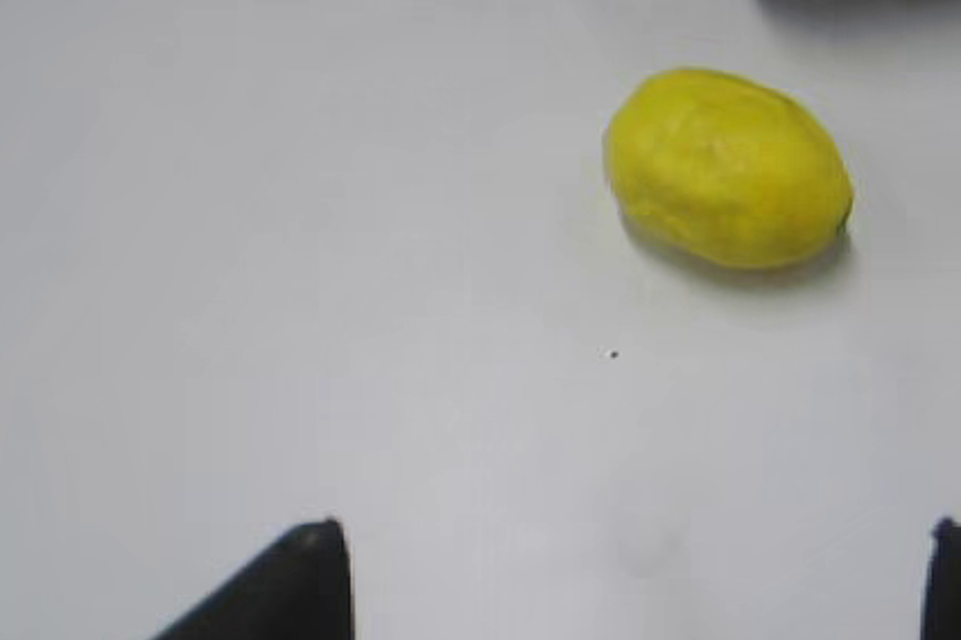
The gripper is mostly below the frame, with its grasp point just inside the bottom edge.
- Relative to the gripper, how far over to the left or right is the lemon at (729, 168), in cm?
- 2.4 cm right.
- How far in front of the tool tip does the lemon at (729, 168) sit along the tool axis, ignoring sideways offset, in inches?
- Around 6.4 in.
